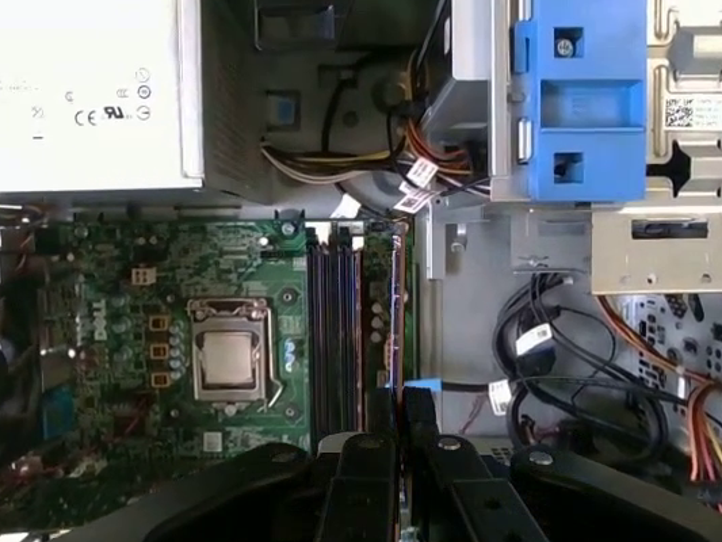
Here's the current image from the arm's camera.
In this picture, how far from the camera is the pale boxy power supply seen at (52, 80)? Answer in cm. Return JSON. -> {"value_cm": 19.3}
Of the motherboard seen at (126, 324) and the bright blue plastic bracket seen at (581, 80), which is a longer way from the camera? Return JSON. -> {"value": "motherboard"}
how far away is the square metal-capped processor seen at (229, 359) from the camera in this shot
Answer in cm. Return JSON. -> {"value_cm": 34.1}
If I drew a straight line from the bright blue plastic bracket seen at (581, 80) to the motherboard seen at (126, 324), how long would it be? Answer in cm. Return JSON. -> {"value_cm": 29.5}
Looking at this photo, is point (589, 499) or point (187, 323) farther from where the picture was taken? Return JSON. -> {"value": "point (187, 323)"}
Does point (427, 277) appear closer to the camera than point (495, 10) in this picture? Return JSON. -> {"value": false}
